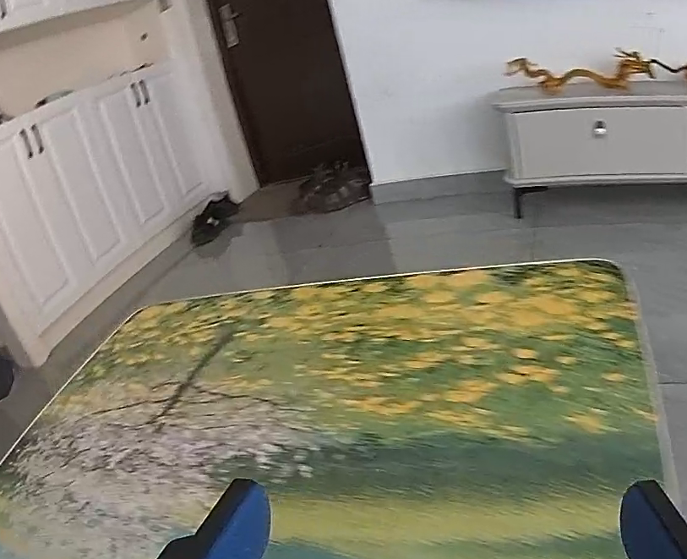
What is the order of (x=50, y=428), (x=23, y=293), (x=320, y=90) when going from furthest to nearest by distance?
1. (x=320, y=90)
2. (x=23, y=293)
3. (x=50, y=428)

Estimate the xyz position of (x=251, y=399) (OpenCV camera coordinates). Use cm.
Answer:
(-7.6, 9.4, 40.9)

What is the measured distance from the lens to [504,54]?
66.69 inches

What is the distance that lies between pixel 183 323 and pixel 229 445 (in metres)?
0.249

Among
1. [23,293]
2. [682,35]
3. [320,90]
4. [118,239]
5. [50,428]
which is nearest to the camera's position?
[50,428]

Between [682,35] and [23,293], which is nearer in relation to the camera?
[682,35]

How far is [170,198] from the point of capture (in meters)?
2.623

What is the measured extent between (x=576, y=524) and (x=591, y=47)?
1793 mm

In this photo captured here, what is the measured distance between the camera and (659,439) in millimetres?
245

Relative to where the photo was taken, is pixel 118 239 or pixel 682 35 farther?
pixel 118 239

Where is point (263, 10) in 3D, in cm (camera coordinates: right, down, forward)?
(-48.9, -145.3, 254.2)

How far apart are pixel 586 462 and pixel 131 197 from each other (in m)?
2.486

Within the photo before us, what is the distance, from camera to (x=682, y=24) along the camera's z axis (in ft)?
4.509

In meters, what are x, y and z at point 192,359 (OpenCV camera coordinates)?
(-0.152, 0.075, 0.499)

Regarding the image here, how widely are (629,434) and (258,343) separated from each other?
1.098ft

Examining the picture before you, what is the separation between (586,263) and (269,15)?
261.1cm

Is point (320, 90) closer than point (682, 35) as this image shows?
No

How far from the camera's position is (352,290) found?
52.4 centimetres

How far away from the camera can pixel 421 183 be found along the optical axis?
2082 mm

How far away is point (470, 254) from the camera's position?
5.091 ft

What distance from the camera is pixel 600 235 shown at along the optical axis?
1444mm

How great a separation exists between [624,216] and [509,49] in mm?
727

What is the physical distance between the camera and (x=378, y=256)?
1.732 meters
